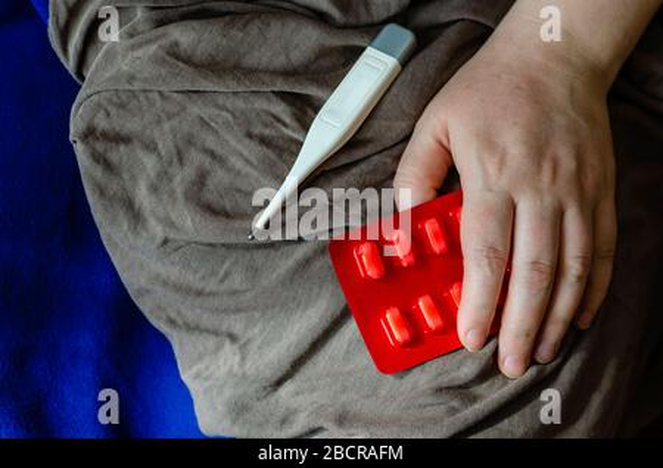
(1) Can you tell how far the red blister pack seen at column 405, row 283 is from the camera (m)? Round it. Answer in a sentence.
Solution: The red blister pack seen at column 405, row 283 appears at a camera distance of 0.55 metres.
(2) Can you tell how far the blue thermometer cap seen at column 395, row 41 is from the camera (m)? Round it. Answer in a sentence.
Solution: The blue thermometer cap seen at column 395, row 41 appears at a camera distance of 0.57 metres.
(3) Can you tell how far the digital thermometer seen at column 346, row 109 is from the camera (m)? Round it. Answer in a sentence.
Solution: The digital thermometer seen at column 346, row 109 appears at a camera distance of 0.56 metres.
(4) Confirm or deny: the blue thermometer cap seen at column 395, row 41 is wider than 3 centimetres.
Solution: No
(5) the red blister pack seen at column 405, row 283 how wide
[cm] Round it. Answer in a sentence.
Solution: Edge to edge, the red blister pack seen at column 405, row 283 spans 8 centimetres.
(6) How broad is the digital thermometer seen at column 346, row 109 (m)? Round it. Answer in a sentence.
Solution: The digital thermometer seen at column 346, row 109 has a width of 0.02 metres.
